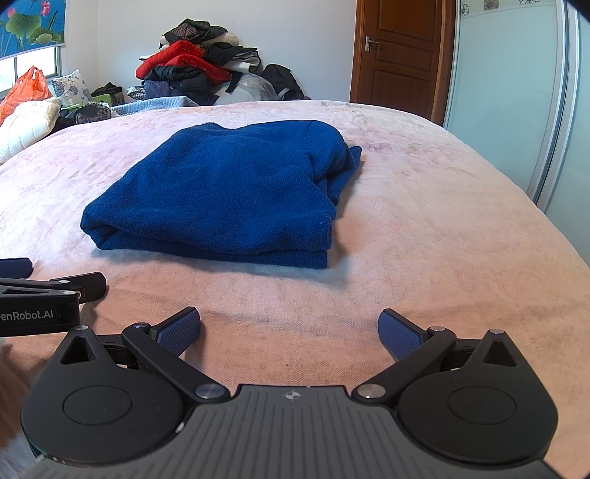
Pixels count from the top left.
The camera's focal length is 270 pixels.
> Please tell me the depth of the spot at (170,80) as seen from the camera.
54.1 in from the camera.
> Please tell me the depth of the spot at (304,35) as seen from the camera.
65.4 in from the camera.
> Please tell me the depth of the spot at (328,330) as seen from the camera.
5.2 in from the camera.
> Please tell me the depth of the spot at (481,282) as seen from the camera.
5.9 in from the camera.
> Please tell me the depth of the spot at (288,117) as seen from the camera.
19.6 in from the camera.
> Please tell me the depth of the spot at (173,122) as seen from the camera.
19.3 in from the camera.
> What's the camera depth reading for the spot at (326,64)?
Depth: 71.0 in.
